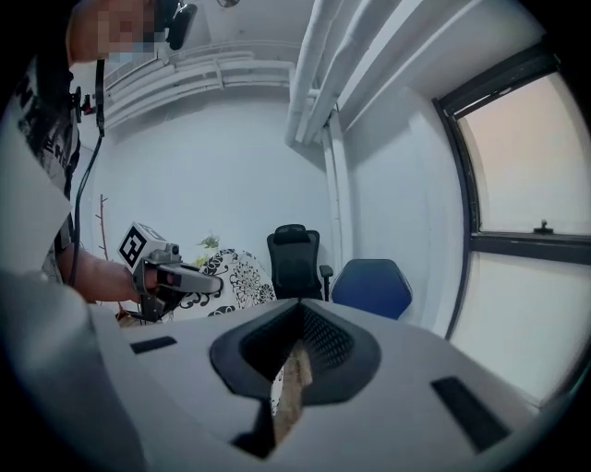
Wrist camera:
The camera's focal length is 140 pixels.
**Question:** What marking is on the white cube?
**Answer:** A black-and-white square fiducial marker

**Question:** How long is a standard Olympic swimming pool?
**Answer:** A standard Olympic swimming pool is 50 metres long.

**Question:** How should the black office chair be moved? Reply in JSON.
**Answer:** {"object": "black office chair", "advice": "Hold it by the backrest and guide it slowly, keeping clear of the wall and pipes."}

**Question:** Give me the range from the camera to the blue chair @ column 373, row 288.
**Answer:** Around 72 centimetres

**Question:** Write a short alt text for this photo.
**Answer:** A fisheye view of a white-walled room with overhead pipes, two empty chairs, a window and a person holding a gripper device.

